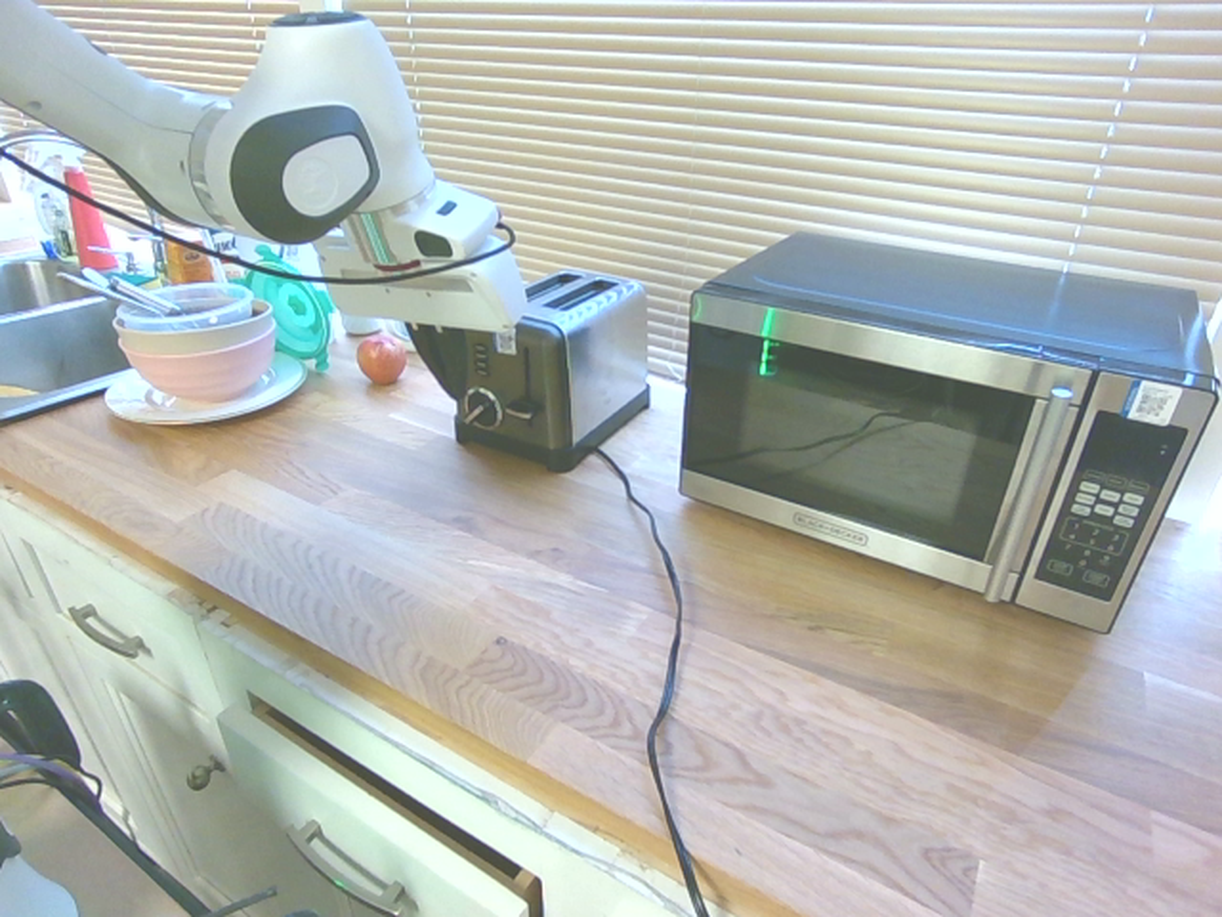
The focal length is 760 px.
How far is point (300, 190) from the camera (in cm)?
50.6
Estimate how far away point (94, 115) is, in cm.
50.2
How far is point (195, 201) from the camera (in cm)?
52.7
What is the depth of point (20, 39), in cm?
44.8
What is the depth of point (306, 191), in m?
0.51
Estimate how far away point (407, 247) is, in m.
0.61
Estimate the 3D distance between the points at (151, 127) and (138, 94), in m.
0.02
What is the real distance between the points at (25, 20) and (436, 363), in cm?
37.8
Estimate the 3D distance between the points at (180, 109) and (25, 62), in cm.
8.6
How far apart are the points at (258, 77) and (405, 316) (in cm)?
23.3
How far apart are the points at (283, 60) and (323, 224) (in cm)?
10.6
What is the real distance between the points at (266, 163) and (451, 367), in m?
0.28
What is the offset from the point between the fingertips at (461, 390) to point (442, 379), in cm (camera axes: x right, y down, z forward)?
-1.5, -1.0, -2.0
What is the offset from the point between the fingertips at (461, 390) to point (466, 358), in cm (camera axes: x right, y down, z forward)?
1.1, -2.9, -2.7
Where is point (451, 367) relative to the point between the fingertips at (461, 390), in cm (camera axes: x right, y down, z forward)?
-0.2, -1.9, -3.7
